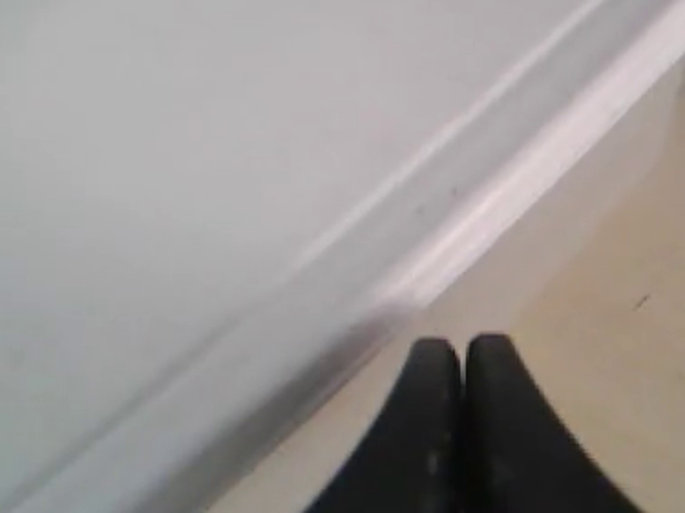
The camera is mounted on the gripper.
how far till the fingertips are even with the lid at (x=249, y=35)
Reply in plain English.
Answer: The forward distance from the fingertips along the gripper's pointing direction to the lid at (x=249, y=35) is 5.8 cm.
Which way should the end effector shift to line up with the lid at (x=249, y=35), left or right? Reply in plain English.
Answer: To bring the tool in line with the lid at (x=249, y=35), nudge it left.
